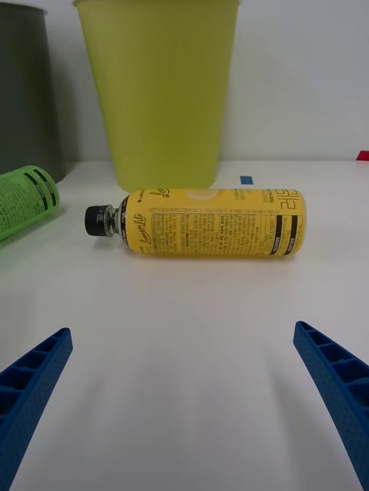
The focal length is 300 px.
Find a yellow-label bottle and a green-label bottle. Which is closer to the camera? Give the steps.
Yellow-label bottle: at (163, 222), depth ≈ 27.0 cm
Green-label bottle: at (23, 198), depth ≈ 32.8 cm
Compare the depths: 27.0 < 32.8
Closer to the camera: yellow-label bottle
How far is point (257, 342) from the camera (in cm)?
21.5
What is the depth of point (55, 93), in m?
0.524
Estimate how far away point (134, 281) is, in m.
0.273
